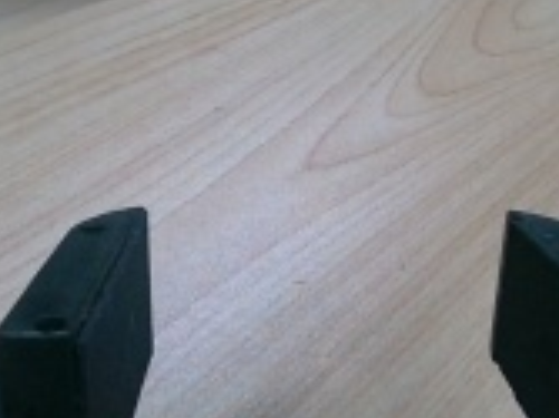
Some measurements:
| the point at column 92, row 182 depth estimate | 0.158m |
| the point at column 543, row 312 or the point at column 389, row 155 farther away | The point at column 389, row 155 |
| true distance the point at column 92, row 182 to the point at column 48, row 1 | 0.067m |
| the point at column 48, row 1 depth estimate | 0.196m |
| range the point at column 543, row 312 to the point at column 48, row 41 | 0.145m |
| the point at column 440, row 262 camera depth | 0.160m |
